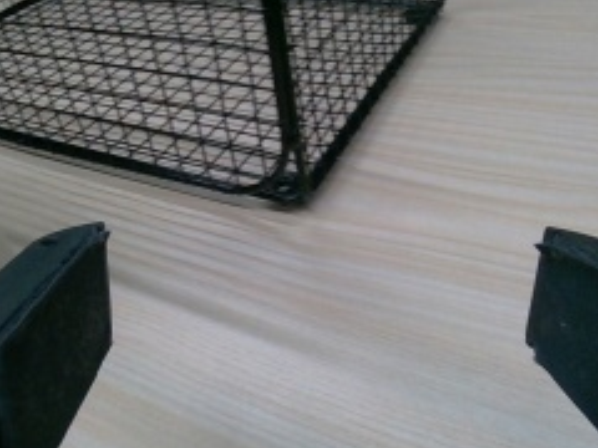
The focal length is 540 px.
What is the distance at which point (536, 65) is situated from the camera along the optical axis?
11.09 inches

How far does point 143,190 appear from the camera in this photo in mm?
235

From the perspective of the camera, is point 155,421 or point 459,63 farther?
point 459,63

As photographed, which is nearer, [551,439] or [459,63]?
[551,439]

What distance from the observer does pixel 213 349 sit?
0.560 ft

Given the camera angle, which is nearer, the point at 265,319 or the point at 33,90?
the point at 265,319

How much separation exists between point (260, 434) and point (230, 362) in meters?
0.03

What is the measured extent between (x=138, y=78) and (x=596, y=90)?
0.24 metres

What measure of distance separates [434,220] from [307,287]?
5.7 centimetres

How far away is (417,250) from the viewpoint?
0.20 meters

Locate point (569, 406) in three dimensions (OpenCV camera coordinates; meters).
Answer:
(0.072, 0.049, 0.150)

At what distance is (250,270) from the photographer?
7.65 inches

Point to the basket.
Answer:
[285,182]

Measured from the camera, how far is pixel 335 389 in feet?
0.52

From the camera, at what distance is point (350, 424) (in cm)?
15.0

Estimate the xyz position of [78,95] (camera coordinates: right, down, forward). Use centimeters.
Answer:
(-12.7, -7.4, 30.3)

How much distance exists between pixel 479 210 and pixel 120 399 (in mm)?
142

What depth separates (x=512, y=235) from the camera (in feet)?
0.65
